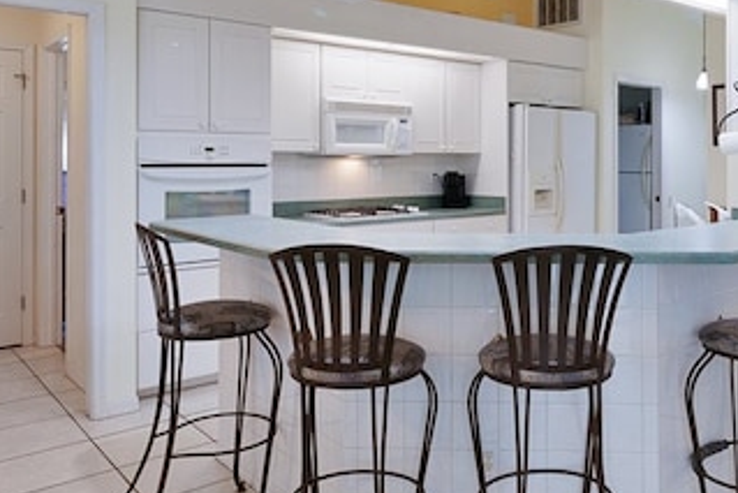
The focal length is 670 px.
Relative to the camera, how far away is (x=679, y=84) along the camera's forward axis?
6.20 meters

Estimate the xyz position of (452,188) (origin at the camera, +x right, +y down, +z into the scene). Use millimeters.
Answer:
(718, -497, 5547)

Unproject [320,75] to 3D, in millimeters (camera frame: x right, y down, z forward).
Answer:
(-313, -1181, 4564)

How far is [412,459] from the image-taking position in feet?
7.50

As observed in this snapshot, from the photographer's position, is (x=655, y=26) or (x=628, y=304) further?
(x=655, y=26)

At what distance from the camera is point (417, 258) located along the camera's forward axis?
1875mm

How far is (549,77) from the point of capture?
5542 mm

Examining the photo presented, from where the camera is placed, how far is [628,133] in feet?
20.6

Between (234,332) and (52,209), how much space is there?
3065 mm

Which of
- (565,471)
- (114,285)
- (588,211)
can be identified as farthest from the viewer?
(588,211)

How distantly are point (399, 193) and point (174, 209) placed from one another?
2057 mm

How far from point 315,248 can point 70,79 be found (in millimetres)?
2870

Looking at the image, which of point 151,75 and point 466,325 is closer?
point 466,325

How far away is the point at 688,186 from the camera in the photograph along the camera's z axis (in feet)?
21.4

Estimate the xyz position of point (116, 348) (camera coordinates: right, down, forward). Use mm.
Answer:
(-1243, 489, 3735)

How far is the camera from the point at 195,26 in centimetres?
384

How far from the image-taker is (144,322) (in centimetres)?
382

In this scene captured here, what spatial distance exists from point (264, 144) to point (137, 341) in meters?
1.28

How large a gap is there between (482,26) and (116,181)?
291 cm

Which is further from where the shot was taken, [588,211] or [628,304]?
[588,211]

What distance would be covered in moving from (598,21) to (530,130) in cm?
134

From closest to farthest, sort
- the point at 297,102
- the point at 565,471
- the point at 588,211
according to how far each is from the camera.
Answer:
the point at 565,471
the point at 297,102
the point at 588,211

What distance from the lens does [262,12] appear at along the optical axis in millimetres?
4043
